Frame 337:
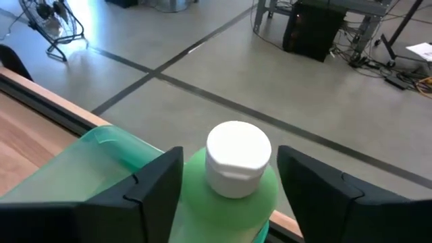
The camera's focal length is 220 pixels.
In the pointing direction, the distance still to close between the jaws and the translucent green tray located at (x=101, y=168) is 11 centimeters.
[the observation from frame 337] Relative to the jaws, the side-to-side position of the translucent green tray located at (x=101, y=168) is 14 centimeters to the left.
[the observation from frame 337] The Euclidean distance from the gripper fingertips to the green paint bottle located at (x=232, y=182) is 2 centimeters.
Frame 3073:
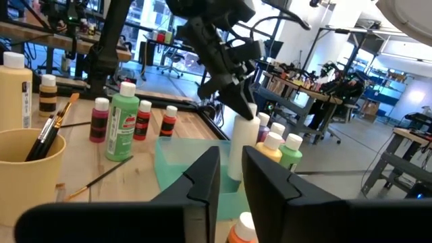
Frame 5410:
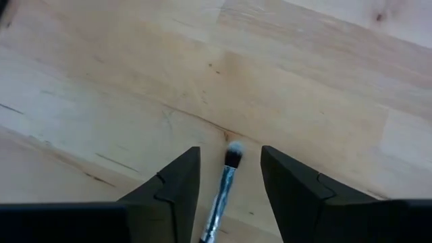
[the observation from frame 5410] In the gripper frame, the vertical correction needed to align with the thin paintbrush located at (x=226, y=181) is 2 centimeters down.
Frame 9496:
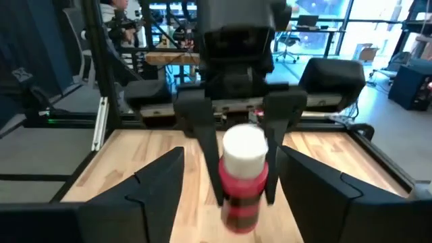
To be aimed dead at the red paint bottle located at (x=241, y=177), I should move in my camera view down.
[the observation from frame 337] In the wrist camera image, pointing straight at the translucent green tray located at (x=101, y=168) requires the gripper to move down.
